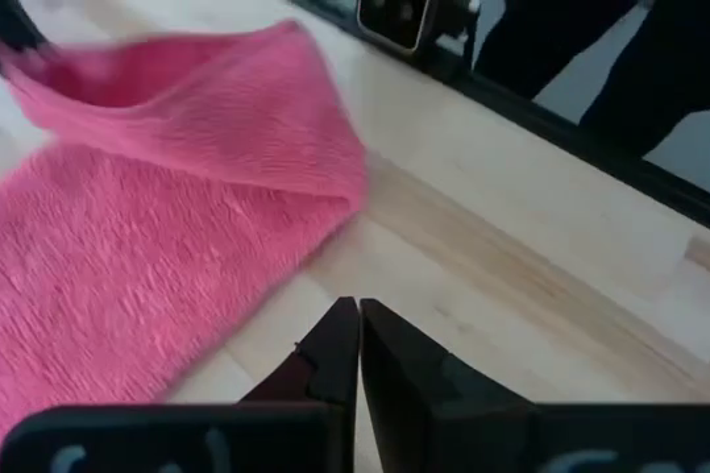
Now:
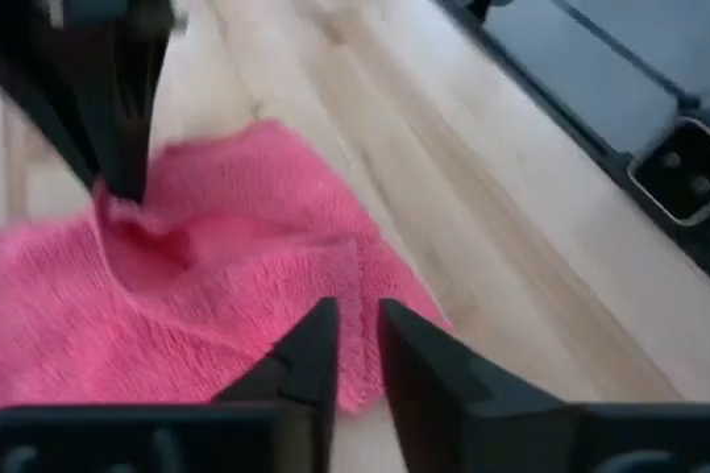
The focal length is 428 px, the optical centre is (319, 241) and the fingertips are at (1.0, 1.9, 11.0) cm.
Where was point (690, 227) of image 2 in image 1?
[415, 52]
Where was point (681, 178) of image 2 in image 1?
[395, 11]
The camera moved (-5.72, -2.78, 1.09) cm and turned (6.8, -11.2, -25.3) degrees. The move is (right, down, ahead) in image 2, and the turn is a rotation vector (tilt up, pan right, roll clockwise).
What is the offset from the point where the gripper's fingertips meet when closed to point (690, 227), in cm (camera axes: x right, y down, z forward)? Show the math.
In image 1: (415, 52)
Lens distortion: small
Corrected for the turn = (415, 52) rotated by (-6.8, 11.2, 25.3) degrees = (566, 175)
Shift in x = 566 - 690 = -124 px
Pixels from centre = 566 - 319 = 247 px
Depth = (focal length * move right - pixels from centre * move ahead) / shift = (428 * (-5.72) - 247 * 1.09) / (-124) = (-2448.16 - 269.23) / (-124) = -2717.39 / (-124) = 21.9 cm
Right of the camera ≈ 19.3 cm
Down from the camera ≈ -0.7 cm
Offset = (right, down, depth) - fingertips = (19.3, -0.7, 21.9) - (1.0, 1.9, 11.0) = (18.3, -2.6, 10.9) cm
Between the fingers? no
